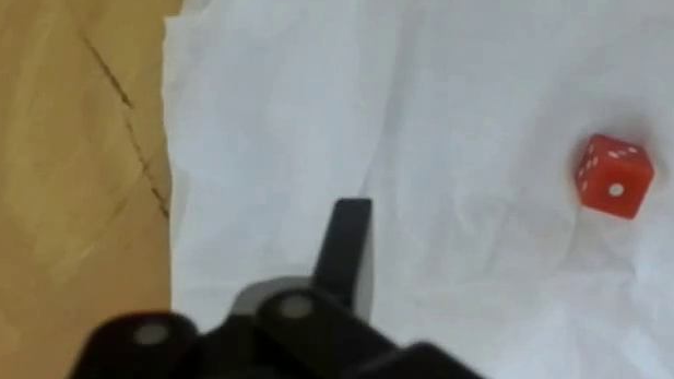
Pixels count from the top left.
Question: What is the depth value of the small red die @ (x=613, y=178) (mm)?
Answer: About 197mm from the camera.

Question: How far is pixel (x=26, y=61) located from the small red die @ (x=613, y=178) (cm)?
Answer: Roughly 15.6cm.

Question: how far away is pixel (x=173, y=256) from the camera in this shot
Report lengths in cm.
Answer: It's roughly 23.8cm from the lens.

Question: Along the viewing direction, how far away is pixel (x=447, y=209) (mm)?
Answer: Approximately 218mm.

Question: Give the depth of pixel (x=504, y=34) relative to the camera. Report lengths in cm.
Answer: The depth is 19.5cm.

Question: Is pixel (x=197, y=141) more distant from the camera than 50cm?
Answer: No

